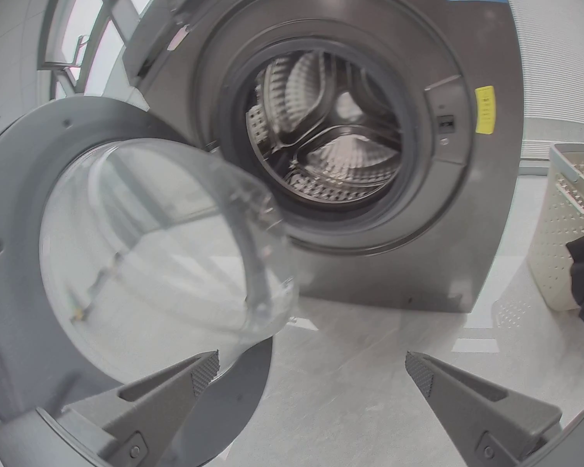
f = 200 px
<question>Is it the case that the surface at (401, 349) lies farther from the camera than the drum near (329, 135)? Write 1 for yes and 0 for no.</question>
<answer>0</answer>
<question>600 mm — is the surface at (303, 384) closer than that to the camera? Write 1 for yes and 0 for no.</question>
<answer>1</answer>
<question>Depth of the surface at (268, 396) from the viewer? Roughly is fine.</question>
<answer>approx. 458 mm</answer>
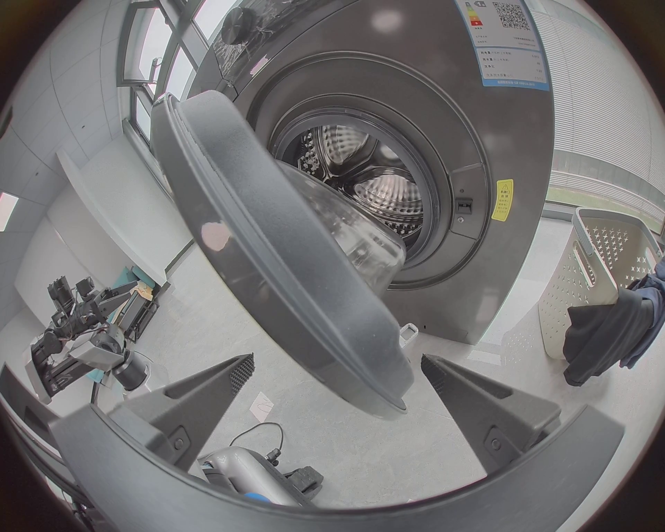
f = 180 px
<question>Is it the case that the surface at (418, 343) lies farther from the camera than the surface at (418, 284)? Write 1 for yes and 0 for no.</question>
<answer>1</answer>
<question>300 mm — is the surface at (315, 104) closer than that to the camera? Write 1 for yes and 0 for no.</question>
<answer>1</answer>
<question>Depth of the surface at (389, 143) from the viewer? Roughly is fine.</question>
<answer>approx. 174 mm</answer>
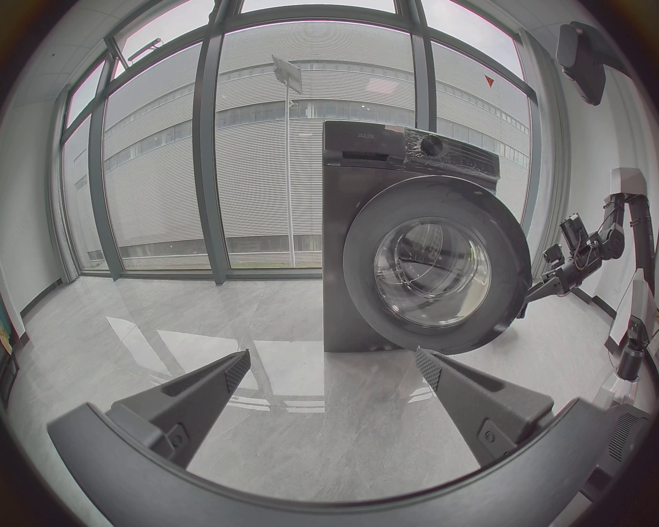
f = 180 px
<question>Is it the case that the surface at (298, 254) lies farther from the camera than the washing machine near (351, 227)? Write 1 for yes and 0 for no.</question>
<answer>1</answer>
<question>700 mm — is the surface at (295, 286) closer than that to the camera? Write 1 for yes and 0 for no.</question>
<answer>0</answer>
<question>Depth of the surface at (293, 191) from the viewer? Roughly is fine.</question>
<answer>approx. 1132 mm</answer>
